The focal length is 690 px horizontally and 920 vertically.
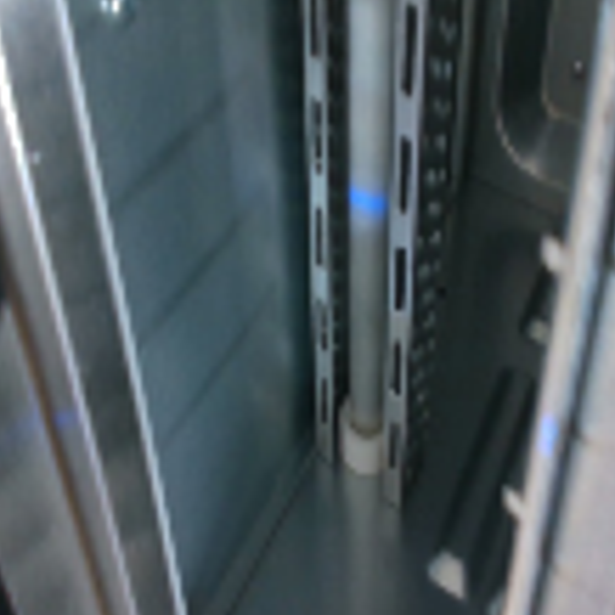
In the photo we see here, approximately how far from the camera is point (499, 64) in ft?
0.95

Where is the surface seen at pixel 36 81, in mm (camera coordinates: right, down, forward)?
(-35, -22, 93)

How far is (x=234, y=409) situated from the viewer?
0.18m

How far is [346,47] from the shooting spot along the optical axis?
0.17 meters

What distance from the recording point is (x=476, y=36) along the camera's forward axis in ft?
0.95

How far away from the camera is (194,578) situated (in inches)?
7.15

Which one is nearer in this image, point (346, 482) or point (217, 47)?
point (217, 47)

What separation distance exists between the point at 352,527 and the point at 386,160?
0.290 feet

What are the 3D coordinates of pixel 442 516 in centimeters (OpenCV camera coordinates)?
(4.2, 4.9, 21.6)

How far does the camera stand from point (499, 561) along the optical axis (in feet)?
0.68

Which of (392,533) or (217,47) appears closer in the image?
(217,47)

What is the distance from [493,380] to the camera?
247 millimetres

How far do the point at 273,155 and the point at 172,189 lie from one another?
0.04 m

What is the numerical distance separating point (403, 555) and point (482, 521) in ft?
0.09

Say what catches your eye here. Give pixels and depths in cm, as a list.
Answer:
- smooth metallic inner wall (200, 301): 15.6 cm

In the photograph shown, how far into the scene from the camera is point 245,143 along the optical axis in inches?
6.25

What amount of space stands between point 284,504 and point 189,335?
0.257 feet

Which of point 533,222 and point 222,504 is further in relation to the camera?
point 533,222
